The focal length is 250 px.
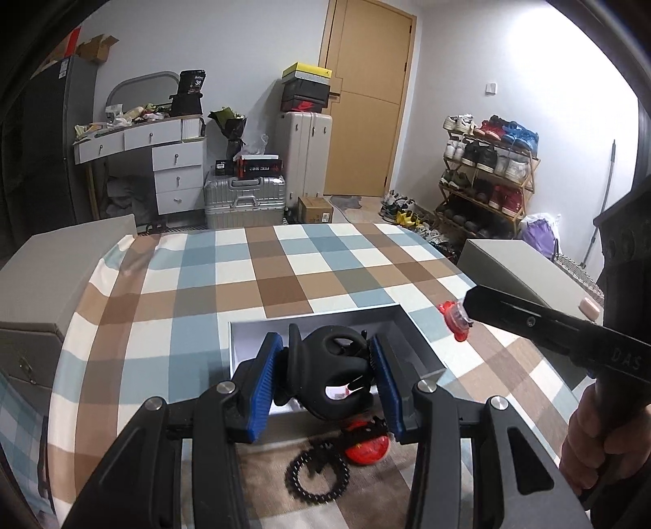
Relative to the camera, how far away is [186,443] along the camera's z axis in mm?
158

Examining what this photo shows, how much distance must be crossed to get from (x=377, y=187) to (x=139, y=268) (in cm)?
242.2

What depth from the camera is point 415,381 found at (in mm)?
82

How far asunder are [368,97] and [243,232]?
210.4 cm

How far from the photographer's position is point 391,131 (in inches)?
82.62

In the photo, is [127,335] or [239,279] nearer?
[127,335]

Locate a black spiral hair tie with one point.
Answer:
(317, 476)

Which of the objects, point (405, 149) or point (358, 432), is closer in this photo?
point (358, 432)

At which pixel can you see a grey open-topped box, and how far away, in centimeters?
(423, 358), 22.7 centimeters

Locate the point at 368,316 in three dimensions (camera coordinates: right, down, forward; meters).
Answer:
(0.045, 0.041, 0.265)

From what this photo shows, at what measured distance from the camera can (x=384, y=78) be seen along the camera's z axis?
5.694ft

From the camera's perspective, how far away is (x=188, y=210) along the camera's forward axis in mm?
1447

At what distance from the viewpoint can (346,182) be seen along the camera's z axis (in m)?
2.280

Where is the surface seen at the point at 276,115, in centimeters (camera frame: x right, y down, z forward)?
(-39.6, -130.4, 168.0)

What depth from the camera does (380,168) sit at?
2309 mm

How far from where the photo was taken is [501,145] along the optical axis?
1057mm

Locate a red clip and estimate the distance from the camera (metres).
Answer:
(366, 448), 0.180 metres

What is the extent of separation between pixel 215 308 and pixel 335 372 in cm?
26.5

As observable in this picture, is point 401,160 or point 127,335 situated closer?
point 127,335

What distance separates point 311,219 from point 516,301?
1.456 m

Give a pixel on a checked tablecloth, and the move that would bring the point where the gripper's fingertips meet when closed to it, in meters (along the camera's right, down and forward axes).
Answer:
(285,281), offset (-0.063, -0.030, 0.256)
